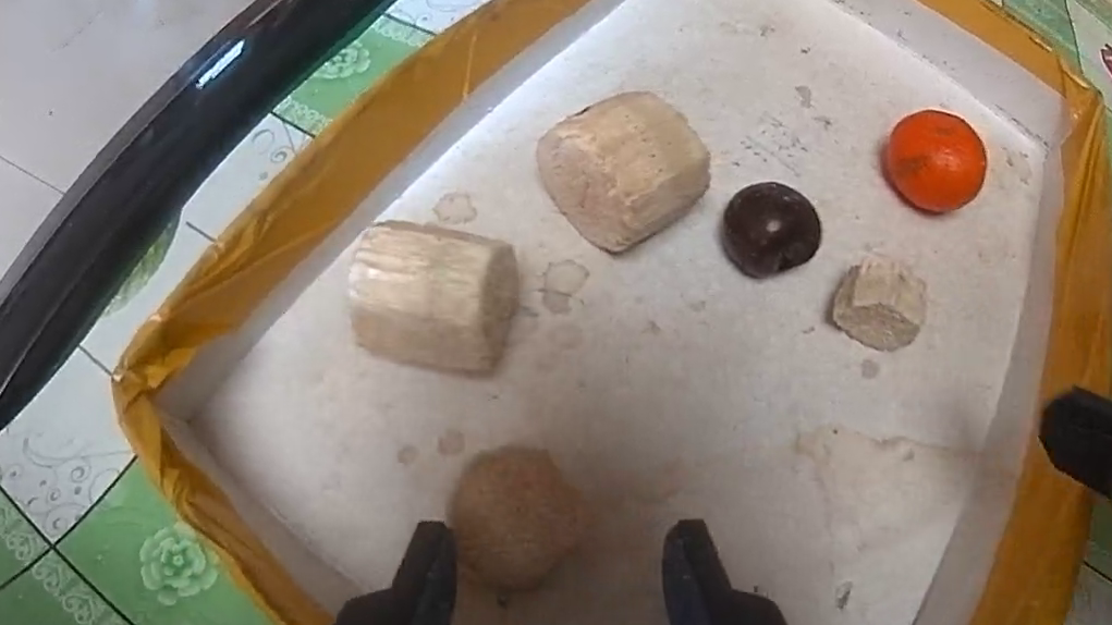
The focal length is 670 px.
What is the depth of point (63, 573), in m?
0.121
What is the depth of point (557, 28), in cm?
19.7
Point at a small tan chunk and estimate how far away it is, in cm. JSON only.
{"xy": [879, 305], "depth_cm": 15.9}
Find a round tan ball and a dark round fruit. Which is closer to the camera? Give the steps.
Round tan ball: at (520, 516), depth: about 13.1 cm
Dark round fruit: at (770, 231), depth: about 16.7 cm
Compare the depths: 13.1 < 16.7
Closer to the camera: round tan ball
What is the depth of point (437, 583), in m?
0.104
